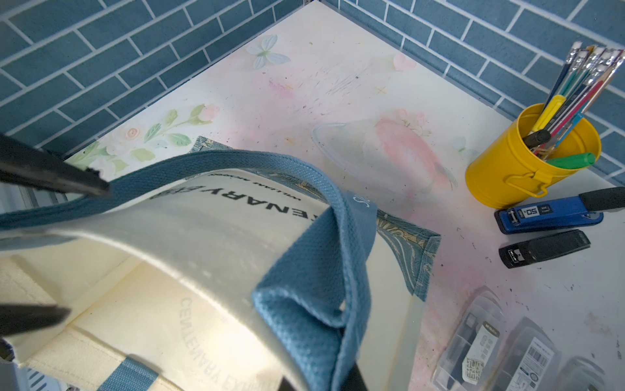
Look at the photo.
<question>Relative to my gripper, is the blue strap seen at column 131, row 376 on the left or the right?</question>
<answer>It's left for the blue strap seen at column 131, row 376.</answer>
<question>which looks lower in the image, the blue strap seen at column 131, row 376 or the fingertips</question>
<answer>In the image, the blue strap seen at column 131, row 376 appears lower than the fingertips.</answer>
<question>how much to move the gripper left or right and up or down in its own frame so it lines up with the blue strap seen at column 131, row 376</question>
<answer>The gripper should go 18.4 cm left and 15.4 cm down.</answer>
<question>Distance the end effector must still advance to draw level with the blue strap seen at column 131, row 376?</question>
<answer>About 5.8 cm.</answer>
